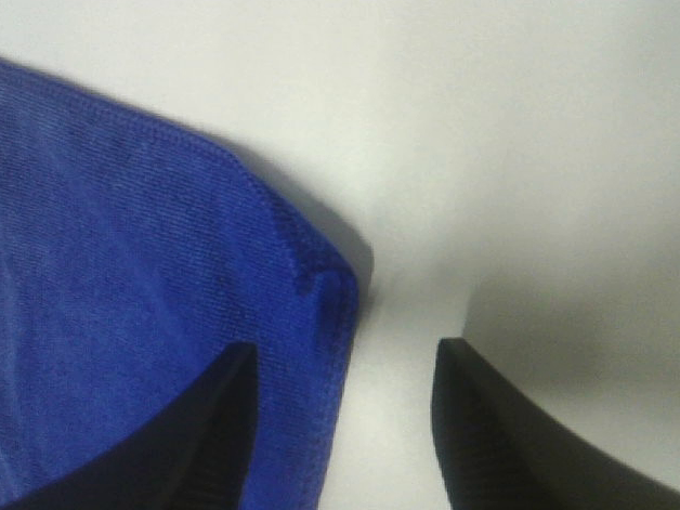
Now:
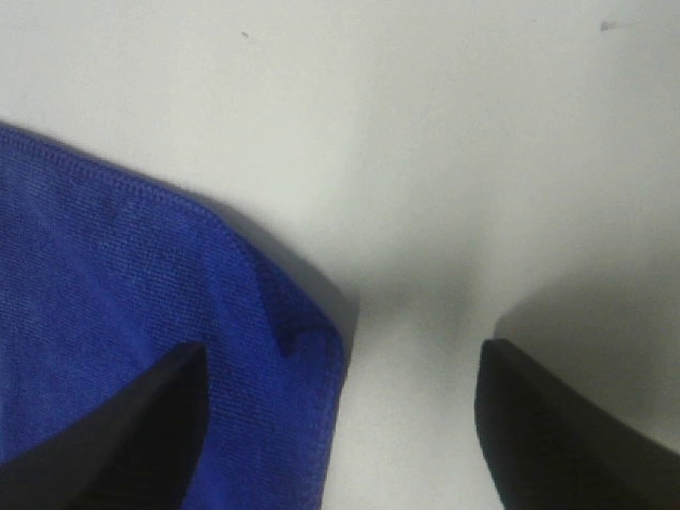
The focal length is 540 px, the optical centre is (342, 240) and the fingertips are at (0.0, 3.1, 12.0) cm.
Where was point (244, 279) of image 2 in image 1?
[259, 221]
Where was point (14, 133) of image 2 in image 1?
[26, 74]
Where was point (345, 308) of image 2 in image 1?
[361, 247]
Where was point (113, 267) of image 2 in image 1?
[127, 209]
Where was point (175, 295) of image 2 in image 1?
[190, 236]
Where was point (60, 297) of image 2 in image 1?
[72, 240]
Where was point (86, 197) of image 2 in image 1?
[99, 138]
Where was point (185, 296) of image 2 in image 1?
[199, 238]
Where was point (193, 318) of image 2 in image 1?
[207, 260]
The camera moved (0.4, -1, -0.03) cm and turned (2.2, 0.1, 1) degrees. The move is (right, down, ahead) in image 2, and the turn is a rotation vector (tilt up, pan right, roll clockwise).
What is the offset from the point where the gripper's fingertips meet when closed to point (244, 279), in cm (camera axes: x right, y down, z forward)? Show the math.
In image 1: (259, 221)
Lens distortion: small
Without the rotation = (259, 221) rotated by (-2.2, -0.1, -1) degrees = (258, 243)
Shift in y = 243 - 279 = -36 px
Pixels from centre = 243 - 240 = 3 px
Depth = (focal length * move down - pixels from centre * move ahead) / shift = (540 * (-1) - 3 * (-0.03)) / (-36) = (-540 - (-0.09)) / (-36) = -539.91 / (-36) = 15.0 cm
Right of the camera = (x - centre x) * depth / focal length = (244 - 342) * 15.0 / 540 = -2.7 cm
Down from the camera = (y - centre y) * depth / focal length = (279 - 240) * 15.0 / 540 = 1.1 cm
From the fingertips = (right, down, depth) - fingertips = (-2.7, 1.1, 15.0) - (0.0, 3.1, 12.0) = (-2.7, -2.0, 3.0) cm
Would the fingertips close on that exact spot? no
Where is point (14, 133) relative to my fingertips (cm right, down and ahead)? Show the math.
In image 1: (26, 74)
Lens distortion: small
Without the rotation = (26, 74) rotated by (-2.2, -0.1, -1) degrees = (25, 102)
Shift in y = 102 - 133 = -31 px
Pixels from centre = 102 - 240 = -138 px
Depth = (focal length * move down - pixels from centre * move ahead) / shift = (540 * (-1) - (-138) * (-0.03)) / (-31) = (-540 - 4.14) / (-31) = -544.14 / (-31) = 17.6 cm
Right of the camera = (x - centre x) * depth / focal length = (14 - 342) * 17.6 / 540 = -10.7 cm
Down from the camera = (y - centre y) * depth / focal length = (133 - 240) * 17.6 / 540 = -3.5 cm
From the fingertips = (right, down, depth) - fingertips = (-10.7, -3.5, 17.6) - (0.0, 3.1, 12.0) = (-10.7, -6.6, 5.6) cm
Would the fingertips close on that exact spot? no
